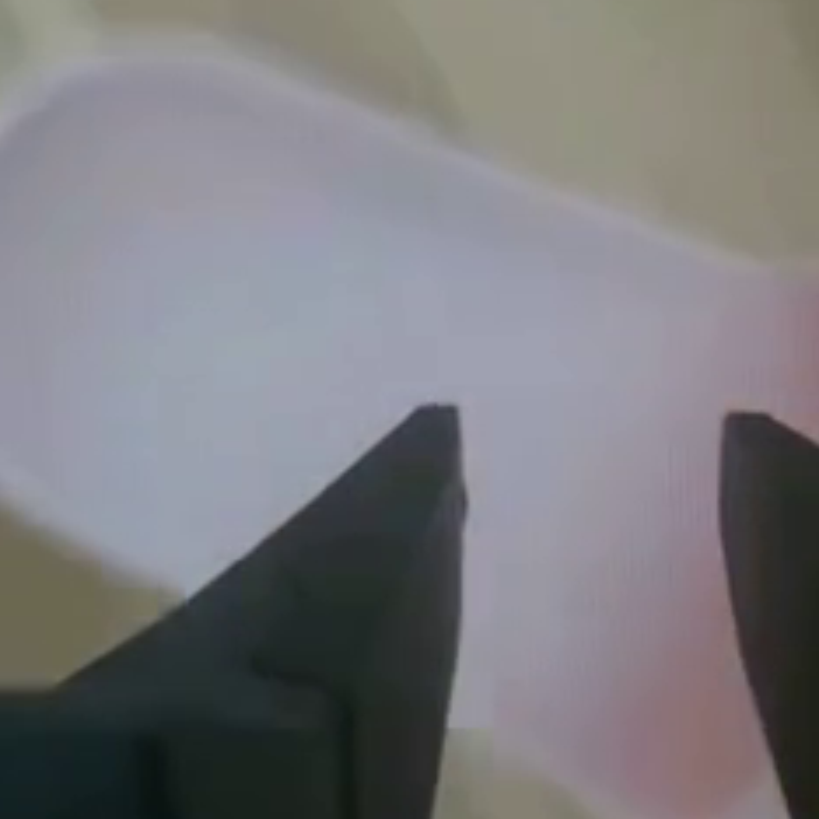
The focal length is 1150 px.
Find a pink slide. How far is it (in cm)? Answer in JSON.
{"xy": [218, 271], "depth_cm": 18.8}
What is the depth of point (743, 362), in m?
0.21
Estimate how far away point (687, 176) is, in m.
0.21
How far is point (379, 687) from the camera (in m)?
0.06
